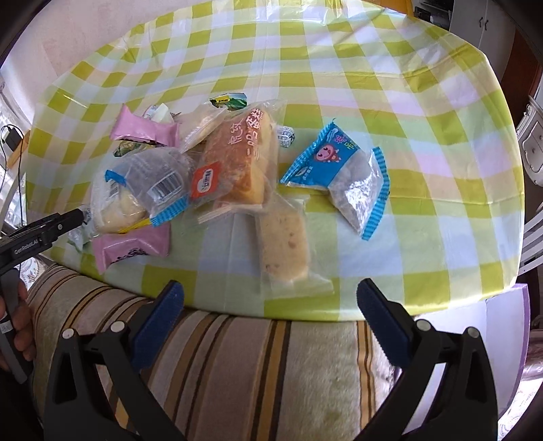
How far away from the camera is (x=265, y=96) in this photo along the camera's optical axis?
0.264m

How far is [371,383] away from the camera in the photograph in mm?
100

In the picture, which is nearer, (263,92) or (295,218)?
(295,218)

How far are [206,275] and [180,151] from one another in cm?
10.5

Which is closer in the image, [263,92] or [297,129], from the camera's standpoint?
[297,129]

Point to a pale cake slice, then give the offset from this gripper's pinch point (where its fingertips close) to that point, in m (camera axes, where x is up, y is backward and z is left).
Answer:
(285, 244), offset (0.021, -0.020, -0.010)

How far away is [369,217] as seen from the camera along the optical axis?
15.3 centimetres

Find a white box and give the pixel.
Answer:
(499, 336)

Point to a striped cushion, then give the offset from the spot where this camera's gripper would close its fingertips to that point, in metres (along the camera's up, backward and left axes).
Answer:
(258,366), offset (-0.049, 0.025, 0.008)

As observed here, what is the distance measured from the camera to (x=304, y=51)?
0.314 meters

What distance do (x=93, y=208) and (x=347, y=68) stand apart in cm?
42.7

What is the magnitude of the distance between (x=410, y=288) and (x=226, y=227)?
16.6 centimetres

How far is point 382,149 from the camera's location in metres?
0.205

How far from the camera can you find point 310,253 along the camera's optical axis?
16.1 centimetres

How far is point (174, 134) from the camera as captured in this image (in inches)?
7.72

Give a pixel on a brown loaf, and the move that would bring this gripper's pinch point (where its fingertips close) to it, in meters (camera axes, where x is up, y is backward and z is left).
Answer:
(238, 159), offset (0.081, -0.011, 0.024)

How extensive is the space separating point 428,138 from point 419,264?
0.606ft

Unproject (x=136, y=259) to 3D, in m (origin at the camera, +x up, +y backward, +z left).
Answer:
(-0.035, -0.170, 0.129)

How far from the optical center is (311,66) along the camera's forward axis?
11.63 inches

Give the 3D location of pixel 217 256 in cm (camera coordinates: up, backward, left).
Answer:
(-2.7, -16.6, 4.4)

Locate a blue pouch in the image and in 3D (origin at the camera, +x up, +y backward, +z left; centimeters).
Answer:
(336, 170), at (4.1, -15.1, -5.0)

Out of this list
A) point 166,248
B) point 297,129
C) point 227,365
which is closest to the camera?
point 227,365
